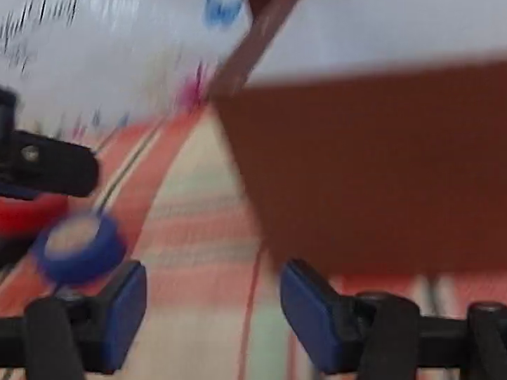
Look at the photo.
Q: The blue tape roll at (80,249) width? (Unit: cm) A rough figure will do.
A: 5
Q: Can you tell how far the blue tape roll at (80,249) is from the camera? (Unit: cm) A rough figure will do.
A: 27
